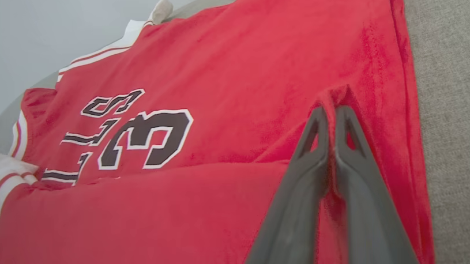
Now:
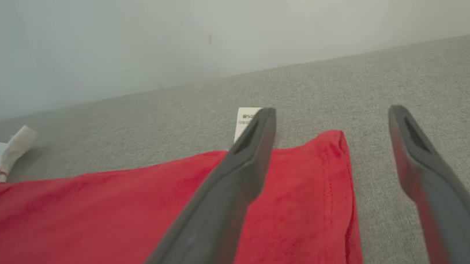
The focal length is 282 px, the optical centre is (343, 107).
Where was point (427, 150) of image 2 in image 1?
on the gripper
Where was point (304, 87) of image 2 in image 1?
out of view
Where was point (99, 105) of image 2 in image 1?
[178, 12]
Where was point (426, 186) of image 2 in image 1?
on the gripper
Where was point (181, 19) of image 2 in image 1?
out of view
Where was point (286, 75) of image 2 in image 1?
out of view
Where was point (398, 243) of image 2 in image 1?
out of view
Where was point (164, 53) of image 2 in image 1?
out of view
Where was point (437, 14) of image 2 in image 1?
out of view
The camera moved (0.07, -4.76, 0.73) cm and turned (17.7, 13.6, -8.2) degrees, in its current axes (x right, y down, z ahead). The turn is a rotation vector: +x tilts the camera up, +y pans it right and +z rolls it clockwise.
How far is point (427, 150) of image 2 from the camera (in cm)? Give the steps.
In image 1: it moves with the camera, so can't triangulate
Depth ≈ 8.6 cm
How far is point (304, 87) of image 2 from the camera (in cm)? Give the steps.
In image 1: out of view, so can't triangulate
Depth ≈ 28.4 cm
